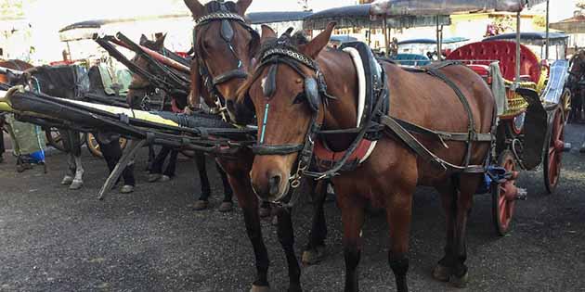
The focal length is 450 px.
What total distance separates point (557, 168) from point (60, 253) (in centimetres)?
580

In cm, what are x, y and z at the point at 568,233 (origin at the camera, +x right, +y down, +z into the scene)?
(261, 83, 423)

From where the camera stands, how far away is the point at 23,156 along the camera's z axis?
827 cm

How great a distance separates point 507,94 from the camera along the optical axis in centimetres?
419

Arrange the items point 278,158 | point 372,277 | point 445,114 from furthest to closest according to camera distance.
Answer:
point 372,277 → point 445,114 → point 278,158

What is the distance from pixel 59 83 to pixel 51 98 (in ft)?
15.0

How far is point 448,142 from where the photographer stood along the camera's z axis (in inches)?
117

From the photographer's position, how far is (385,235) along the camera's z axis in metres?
4.38

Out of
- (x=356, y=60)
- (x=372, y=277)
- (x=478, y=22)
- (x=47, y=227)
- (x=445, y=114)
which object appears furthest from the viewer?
(x=478, y=22)

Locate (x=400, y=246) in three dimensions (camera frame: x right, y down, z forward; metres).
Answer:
(0.65, 0.60, 2.67)

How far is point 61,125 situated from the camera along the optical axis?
9.55 ft

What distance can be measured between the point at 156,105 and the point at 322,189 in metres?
4.10

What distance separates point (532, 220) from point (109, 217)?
480cm

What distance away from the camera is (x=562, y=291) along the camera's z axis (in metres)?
3.20

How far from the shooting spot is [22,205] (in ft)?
20.0

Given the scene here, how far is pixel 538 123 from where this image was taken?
4.16m

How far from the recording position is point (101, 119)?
272cm

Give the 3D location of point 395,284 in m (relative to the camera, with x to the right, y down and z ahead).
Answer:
(0.79, 1.06, 3.42)

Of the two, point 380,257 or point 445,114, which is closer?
point 445,114

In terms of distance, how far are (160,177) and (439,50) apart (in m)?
4.58

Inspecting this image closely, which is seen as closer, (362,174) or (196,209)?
(362,174)

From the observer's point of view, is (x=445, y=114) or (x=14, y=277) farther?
(x=14, y=277)

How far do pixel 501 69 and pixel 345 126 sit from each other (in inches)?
187
